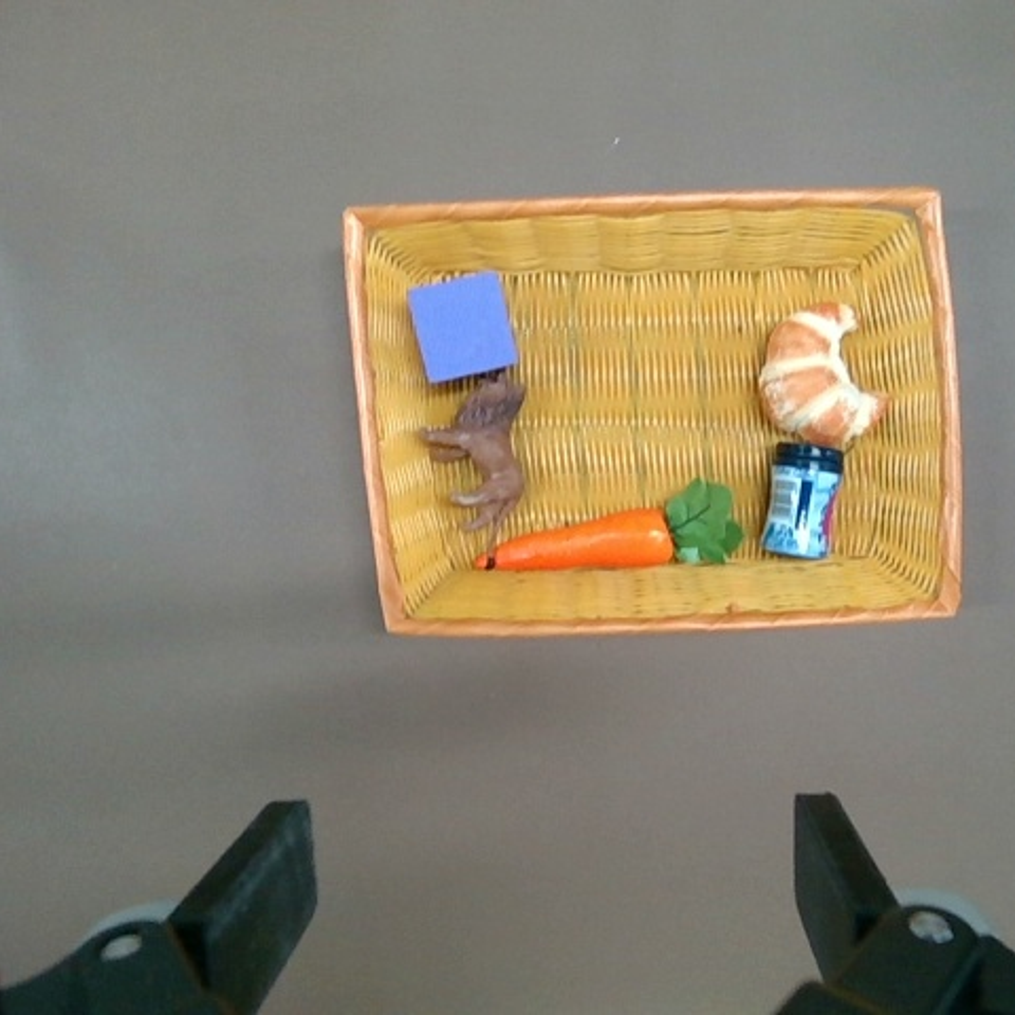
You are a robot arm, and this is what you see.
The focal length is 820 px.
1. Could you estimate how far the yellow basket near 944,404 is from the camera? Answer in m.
0.548m
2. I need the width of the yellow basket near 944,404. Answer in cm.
39.5cm
